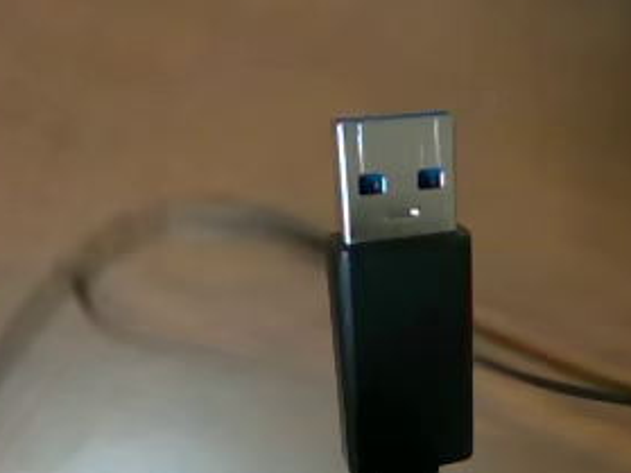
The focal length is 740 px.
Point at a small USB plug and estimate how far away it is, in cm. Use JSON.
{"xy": [394, 148], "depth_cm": 8.8}
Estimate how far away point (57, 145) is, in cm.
30.5
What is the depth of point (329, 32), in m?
0.311
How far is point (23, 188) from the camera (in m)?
0.304
